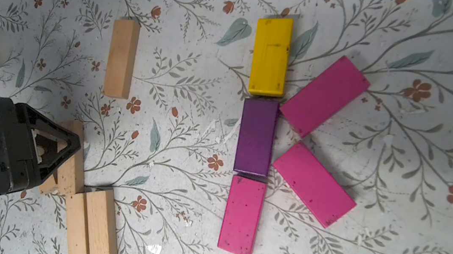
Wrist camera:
What camera-frame translation would place the yellow block at pixel (270, 56) exactly where the slanted magenta block at pixel (326, 96) is (left/right, up/down, forward/back)? In mm, please.
right by 39 / down by 34 / back by 16

Looking at this image, is the yellow block at pixel (270, 56) too wide for a gripper whose fingers open to 40mm? Return a boolean.
False

